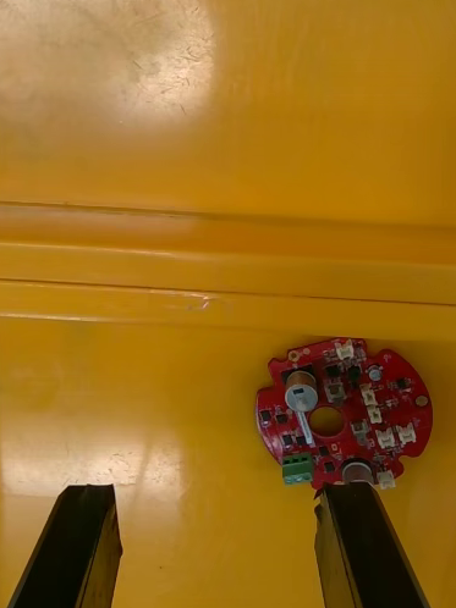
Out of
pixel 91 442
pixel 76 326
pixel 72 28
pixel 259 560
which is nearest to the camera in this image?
pixel 72 28

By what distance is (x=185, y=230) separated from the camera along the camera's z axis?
209 mm

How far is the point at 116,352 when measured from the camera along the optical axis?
25.9cm

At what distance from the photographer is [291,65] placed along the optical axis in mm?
212

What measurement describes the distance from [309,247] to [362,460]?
0.14m

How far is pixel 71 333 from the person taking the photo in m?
0.26

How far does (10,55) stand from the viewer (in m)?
0.21

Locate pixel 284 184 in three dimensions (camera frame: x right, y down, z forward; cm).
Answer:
(2.7, -5.8, 23.0)

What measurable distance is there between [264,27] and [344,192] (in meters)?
0.08

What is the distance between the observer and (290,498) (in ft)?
0.94

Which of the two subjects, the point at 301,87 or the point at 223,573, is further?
the point at 223,573

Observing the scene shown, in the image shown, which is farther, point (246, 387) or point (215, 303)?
point (246, 387)

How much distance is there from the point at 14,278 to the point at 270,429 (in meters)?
0.16

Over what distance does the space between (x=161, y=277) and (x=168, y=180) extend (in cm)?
7.0

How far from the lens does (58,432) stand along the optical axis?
275mm

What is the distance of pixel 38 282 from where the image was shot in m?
0.18

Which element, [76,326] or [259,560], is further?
[259,560]

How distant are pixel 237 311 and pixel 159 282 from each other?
0.104 feet

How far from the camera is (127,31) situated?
20.8 centimetres

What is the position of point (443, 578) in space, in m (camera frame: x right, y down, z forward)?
(0.132, 0.168, 0.304)

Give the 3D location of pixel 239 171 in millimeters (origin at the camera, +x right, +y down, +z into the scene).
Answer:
(5, -64, 228)

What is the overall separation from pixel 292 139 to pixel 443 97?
2.82 inches

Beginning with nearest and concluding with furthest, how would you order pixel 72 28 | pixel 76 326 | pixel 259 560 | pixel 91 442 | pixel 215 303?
pixel 215 303 < pixel 72 28 < pixel 76 326 < pixel 91 442 < pixel 259 560
